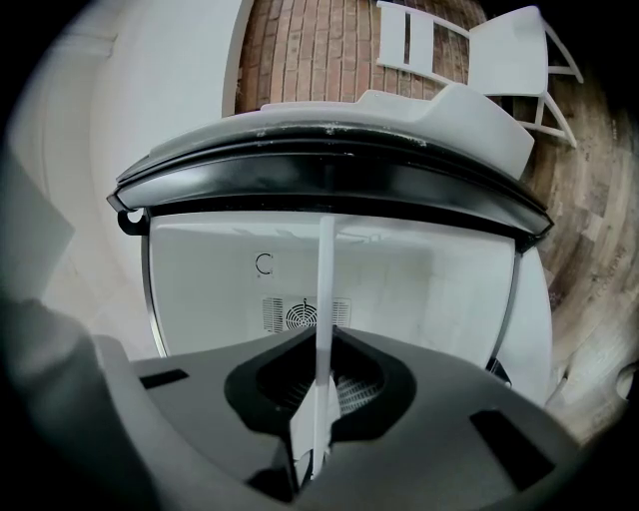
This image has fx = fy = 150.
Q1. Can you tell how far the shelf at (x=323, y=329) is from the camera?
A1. 8cm.

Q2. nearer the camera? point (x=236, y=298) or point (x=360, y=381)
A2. Point (x=360, y=381).

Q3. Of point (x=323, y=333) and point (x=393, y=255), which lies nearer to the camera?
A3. Point (x=323, y=333).

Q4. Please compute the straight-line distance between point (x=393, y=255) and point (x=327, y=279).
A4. 26cm.

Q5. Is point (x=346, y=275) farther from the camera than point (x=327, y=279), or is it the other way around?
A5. Point (x=346, y=275).

